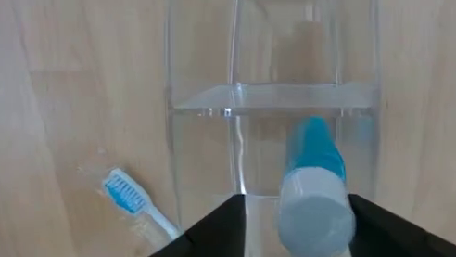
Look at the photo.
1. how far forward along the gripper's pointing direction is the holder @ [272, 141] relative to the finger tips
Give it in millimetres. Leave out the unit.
75
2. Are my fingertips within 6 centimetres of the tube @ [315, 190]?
yes
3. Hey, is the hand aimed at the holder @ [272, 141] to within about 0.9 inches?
yes
